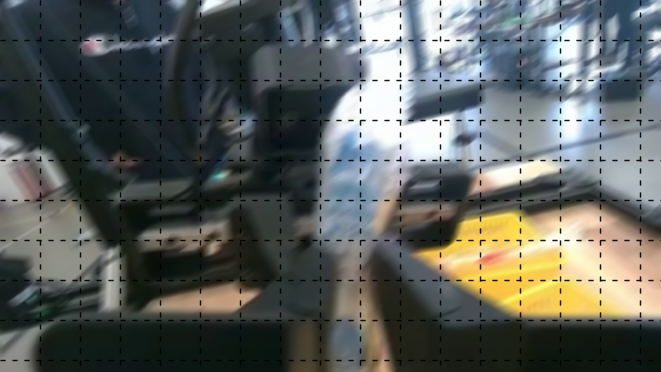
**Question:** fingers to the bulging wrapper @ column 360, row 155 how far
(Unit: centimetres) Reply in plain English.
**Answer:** Distance from the fingertips to the bulging wrapper @ column 360, row 155: 3.5 cm.

